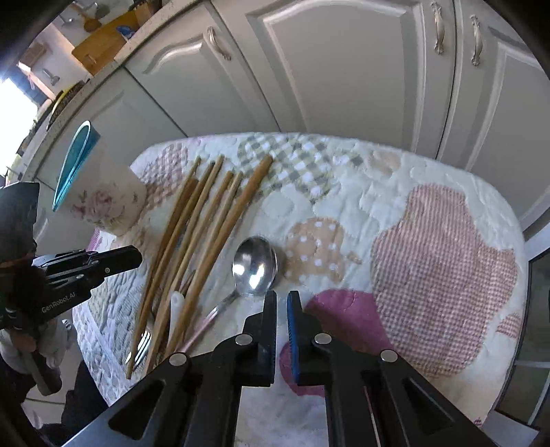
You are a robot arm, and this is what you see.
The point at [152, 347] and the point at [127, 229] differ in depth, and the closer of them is the point at [152, 347].
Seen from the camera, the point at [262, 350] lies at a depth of 75 millimetres.
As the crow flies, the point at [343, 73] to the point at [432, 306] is 442 millimetres.
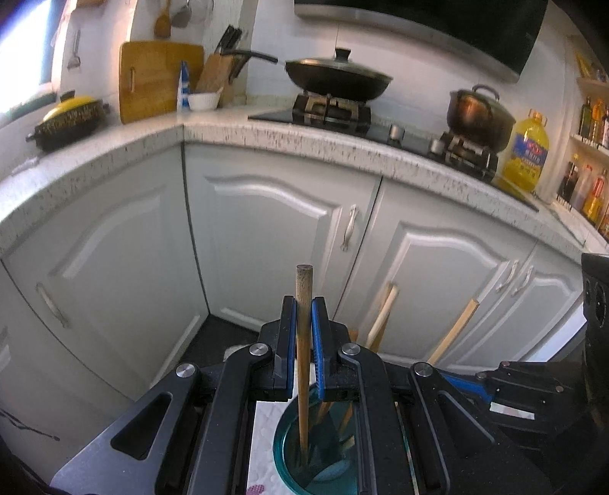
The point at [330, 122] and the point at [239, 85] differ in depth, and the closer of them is the point at [330, 122].
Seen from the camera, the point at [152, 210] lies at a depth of 443 millimetres.
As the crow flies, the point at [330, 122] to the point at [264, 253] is 377 millimetres.
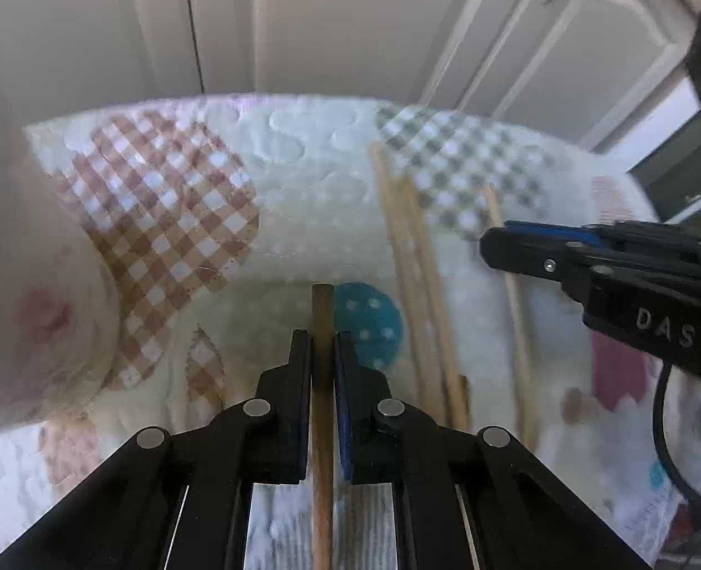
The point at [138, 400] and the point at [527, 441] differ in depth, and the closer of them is the point at [138, 400].
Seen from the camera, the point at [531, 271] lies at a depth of 136 millimetres.
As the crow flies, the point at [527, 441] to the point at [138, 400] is 184 millimetres.
